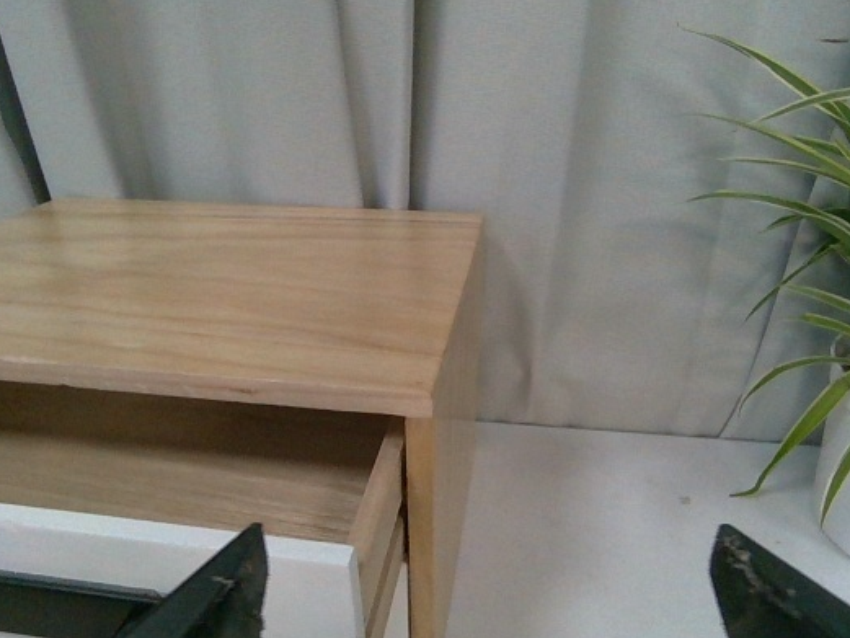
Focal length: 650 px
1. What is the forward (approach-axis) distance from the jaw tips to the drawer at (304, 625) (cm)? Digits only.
7.3
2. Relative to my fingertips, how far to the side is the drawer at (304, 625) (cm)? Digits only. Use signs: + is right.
-4.8
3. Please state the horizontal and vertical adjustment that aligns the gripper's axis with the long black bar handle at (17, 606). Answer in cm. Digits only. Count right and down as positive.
(-15.4, 11.2)
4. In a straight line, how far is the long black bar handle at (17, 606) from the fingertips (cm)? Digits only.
20.8
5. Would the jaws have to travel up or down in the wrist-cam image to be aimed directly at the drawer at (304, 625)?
down
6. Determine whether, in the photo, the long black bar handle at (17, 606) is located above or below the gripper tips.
below
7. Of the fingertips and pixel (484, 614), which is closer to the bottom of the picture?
pixel (484, 614)
